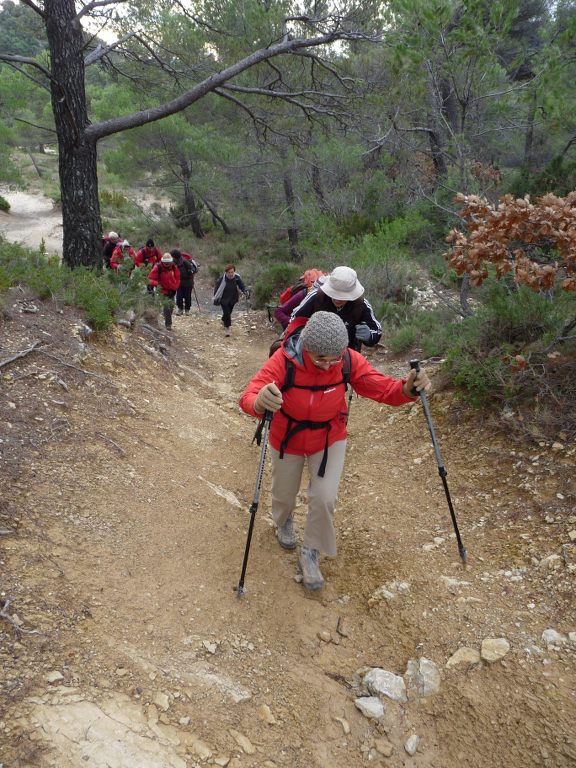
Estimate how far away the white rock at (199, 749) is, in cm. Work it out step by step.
Edges: (192, 742), (210, 758)
Real size ~ 9.8 cm
Size in the image = sqrt((210 - 192)**2 + (758 - 742)**2) = 24 px
Focal length ~ 510 px
Distance from the camera = focal length * real size / size in the image = 510 * 9.8 / 24 = 208.2 cm
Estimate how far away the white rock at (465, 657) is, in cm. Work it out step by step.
Edges: (446, 664), (480, 658)
Real size ~ 18.8 cm
Size in the image = sqrt((480 - 446)**2 + (664 - 658)**2) = 35 px
Distance from the camera = focal length * real size / size in the image = 510 * 18.8 / 35 = 273.9 cm
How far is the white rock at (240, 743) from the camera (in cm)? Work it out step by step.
Edges: (232, 729), (252, 754)
Real size ~ 14.4 cm
Size in the image = sqrt((252 - 232)**2 + (754 - 729)**2) = 32 px
Distance from the camera = focal length * real size / size in the image = 510 * 14.4 / 32 = 229.5 cm
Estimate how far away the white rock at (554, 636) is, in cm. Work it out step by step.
Edges: (541, 637), (566, 637)
Real size ~ 13.6 cm
Size in the image = 566 - 541 = 25 px
Distance from the camera = focal length * real size / size in the image = 510 * 13.6 / 25 = 277.4 cm
